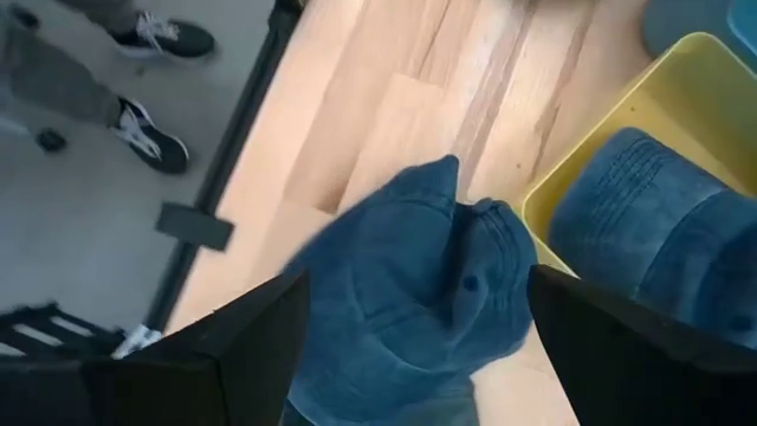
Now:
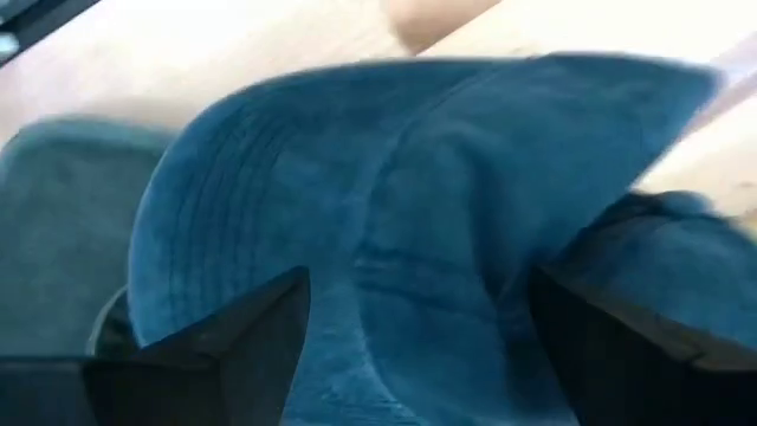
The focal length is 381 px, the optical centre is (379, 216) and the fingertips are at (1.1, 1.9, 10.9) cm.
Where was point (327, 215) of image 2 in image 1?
[346, 315]
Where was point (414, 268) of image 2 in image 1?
[386, 313]
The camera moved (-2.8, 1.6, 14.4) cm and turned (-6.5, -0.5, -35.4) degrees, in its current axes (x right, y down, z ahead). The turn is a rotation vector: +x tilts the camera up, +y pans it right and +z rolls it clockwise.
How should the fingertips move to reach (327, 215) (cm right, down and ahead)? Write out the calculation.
Match in image 1: (346, 315)
Lens distortion: small, but there's too little parallax to triangulate reliably
Estimated depth ≈ 12.9 cm
Right of the camera = (x - centre x) * depth / focal length = (327 - 379) * 12.9 / 381 = -1.8 cm
Down from the camera = (y - centre y) * depth / focal length = (215 - 216) * 12.9 / 381 = 0.0 cm
From the fingertips = (right, down, depth) - fingertips = (-1.8, 0.0, 12.9) - (1.1, 1.9, 10.9) = (-2.9, -1.9, 2.0) cm
Would closing now pinch that exact spot? no
